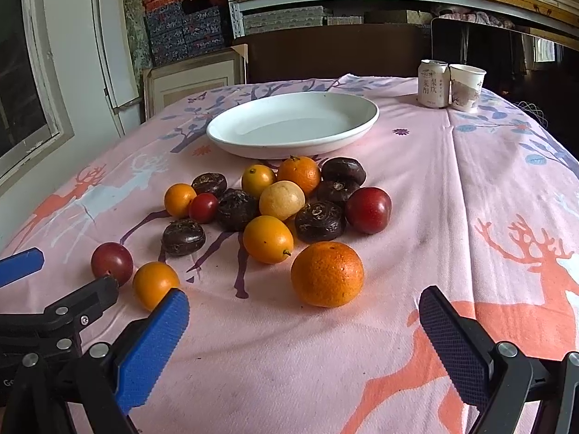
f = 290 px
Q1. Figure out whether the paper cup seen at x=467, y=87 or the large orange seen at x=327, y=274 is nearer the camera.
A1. large orange

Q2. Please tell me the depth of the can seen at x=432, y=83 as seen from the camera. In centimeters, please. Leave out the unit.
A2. 46.3

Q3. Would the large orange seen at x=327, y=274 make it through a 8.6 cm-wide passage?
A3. Yes

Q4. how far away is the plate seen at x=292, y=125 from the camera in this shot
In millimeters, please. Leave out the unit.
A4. 444

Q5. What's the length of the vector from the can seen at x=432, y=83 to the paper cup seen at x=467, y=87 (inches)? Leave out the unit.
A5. 2.7

